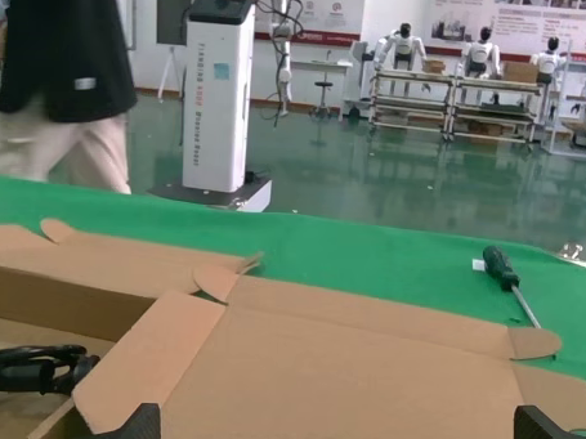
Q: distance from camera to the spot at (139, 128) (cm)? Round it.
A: Approximately 518 centimeters
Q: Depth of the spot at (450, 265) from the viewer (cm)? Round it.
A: Approximately 68 centimeters
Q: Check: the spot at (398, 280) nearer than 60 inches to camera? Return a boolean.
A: True
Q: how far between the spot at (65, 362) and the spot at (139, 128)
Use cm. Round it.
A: Approximately 512 centimeters
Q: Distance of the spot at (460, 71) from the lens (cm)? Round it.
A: Approximately 599 centimeters
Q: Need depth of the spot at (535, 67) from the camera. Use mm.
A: Approximately 5709 millimeters
